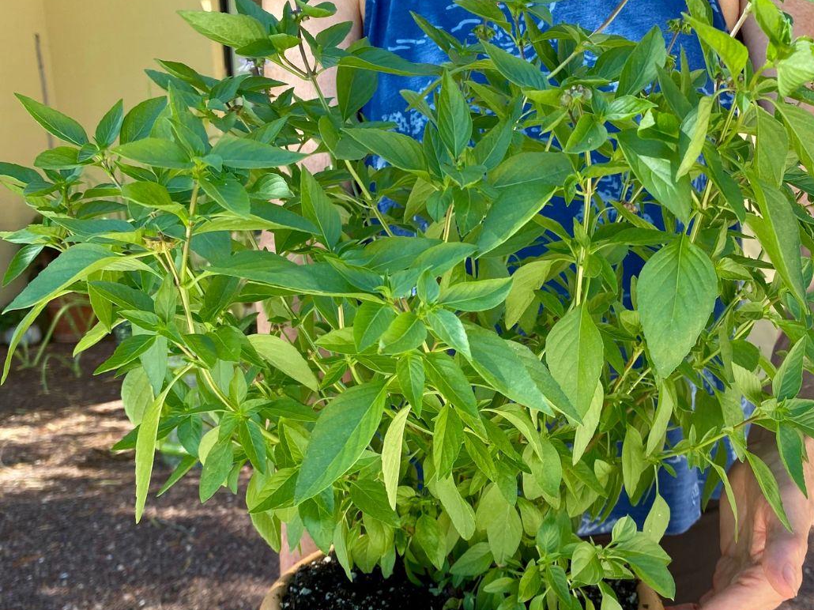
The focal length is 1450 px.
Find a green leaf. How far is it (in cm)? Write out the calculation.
Pixel: (284, 274)
Edge pixels: (213, 262), (367, 297)
Span in the image = sqrt((367 - 213)**2 + (297 - 262)**2) = 158 px
Physical span ~ 7.9 cm
Depth = focal length * physical span / span in the image = 1450 * 7.9 / 158 = 72.5 cm
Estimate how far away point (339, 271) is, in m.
0.726
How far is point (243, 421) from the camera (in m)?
0.831
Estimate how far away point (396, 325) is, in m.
0.717
